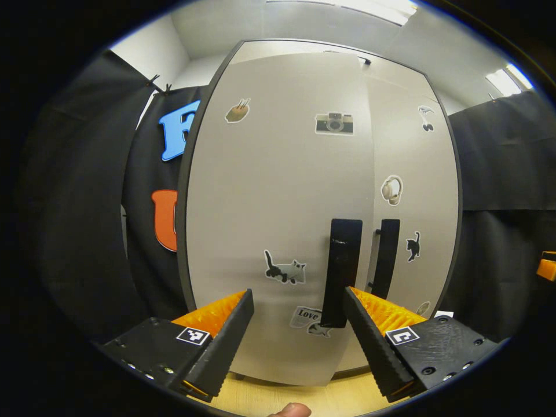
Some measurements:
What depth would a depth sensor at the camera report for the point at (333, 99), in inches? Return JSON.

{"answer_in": 8.2}

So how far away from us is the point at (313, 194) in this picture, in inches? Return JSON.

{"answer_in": 8.1}

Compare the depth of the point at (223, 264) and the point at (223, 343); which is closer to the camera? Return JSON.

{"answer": "point at (223, 343)"}

